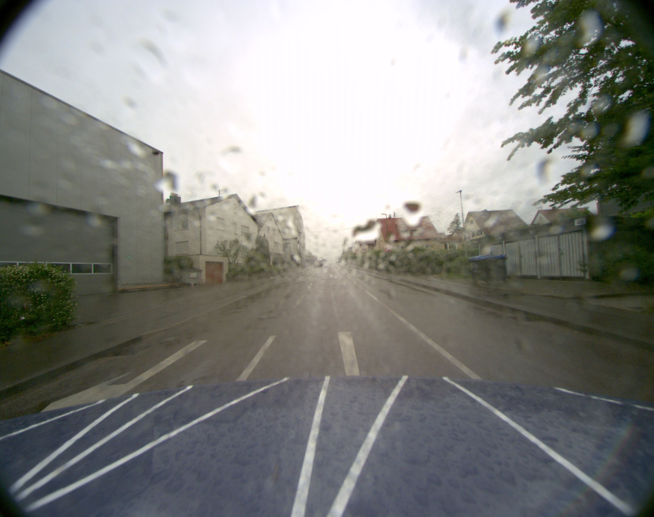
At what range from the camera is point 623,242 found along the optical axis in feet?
26.3

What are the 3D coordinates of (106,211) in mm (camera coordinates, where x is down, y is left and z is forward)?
(-3139, 14133, 14633)

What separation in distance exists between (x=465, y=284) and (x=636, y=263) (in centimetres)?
535

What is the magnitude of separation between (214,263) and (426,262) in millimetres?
20169

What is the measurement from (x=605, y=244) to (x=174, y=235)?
32.2 metres

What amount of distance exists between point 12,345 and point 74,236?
12.4 m

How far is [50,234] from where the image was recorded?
12.5m

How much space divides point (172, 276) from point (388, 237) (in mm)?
34852

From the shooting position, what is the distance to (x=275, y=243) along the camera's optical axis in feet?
159

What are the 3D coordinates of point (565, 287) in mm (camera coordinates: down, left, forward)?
(952, -8452, 8169)

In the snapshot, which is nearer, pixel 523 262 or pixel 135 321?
pixel 135 321

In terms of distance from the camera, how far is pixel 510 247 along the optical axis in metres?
11.2

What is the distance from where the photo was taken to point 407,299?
9026mm

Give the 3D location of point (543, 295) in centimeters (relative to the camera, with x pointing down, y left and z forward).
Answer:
(117, -725, 773)

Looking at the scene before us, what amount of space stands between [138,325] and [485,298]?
11103 mm

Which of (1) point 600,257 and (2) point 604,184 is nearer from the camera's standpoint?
(2) point 604,184

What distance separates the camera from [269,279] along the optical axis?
2191 centimetres

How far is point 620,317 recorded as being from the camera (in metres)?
5.17

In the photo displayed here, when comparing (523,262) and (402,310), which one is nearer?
(402,310)

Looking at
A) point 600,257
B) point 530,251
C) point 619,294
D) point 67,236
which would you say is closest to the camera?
point 619,294

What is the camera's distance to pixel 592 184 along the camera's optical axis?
5907 millimetres

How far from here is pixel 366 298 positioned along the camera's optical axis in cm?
960

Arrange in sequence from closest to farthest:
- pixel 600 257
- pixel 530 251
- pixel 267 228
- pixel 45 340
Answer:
1. pixel 45 340
2. pixel 600 257
3. pixel 530 251
4. pixel 267 228
